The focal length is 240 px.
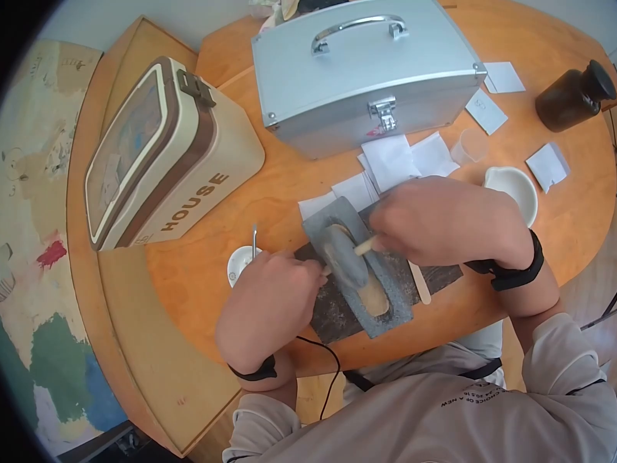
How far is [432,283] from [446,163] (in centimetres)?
17.3

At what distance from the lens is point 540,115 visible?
22.5 cm

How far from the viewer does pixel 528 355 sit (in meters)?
0.149

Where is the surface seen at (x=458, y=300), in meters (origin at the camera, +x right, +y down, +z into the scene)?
(0.227, 0.107, 0.300)

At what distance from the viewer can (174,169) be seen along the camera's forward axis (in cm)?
24.0

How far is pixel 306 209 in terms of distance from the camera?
1.178 ft

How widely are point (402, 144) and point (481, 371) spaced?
435mm

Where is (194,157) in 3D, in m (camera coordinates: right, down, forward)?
(-0.135, -0.085, 0.244)

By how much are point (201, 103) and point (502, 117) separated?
44.0 cm

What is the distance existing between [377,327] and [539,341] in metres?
0.201

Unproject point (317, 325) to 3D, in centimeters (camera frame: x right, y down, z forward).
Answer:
(1.1, 14.0, 33.6)

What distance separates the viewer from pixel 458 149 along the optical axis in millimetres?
284

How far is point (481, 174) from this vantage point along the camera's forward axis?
0.885ft

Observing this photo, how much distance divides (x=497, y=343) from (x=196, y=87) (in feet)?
2.290

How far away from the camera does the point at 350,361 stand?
36.8 centimetres

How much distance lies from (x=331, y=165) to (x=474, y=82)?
0.238 meters

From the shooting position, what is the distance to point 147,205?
265 mm

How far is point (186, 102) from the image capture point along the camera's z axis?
0.203 meters
